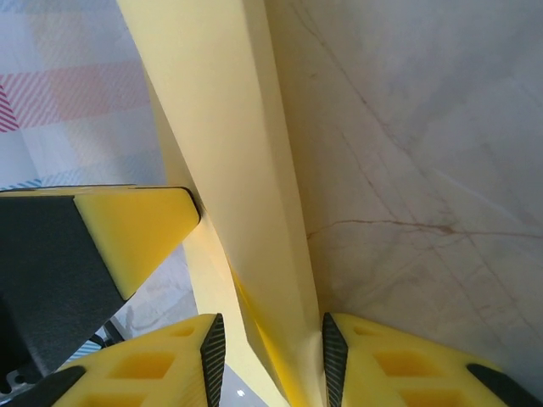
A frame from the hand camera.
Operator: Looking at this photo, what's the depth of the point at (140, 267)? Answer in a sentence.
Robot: Measured from the camera, the point at (140, 267) is 10.6 centimeters away.
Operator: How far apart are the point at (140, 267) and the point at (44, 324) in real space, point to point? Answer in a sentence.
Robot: Taking depth into account, the point at (140, 267) and the point at (44, 324) are 3.0 centimeters apart.
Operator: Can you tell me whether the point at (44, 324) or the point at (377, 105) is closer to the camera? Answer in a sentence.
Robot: Of the point at (44, 324) and the point at (377, 105), the shallower in depth is the point at (377, 105).
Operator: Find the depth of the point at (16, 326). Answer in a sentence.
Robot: Relative to the camera, the point at (16, 326) sits at a depth of 9.3 centimeters.
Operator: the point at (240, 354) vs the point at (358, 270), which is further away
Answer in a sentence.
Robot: Between the point at (240, 354) and the point at (358, 270), the one lying at greater depth is the point at (240, 354).
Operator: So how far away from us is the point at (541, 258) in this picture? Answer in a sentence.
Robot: The distance from the camera to the point at (541, 258) is 5.1 centimeters.
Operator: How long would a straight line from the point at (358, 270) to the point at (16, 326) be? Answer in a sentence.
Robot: The actual distance between the point at (358, 270) and the point at (16, 326) is close to 9.5 centimeters.
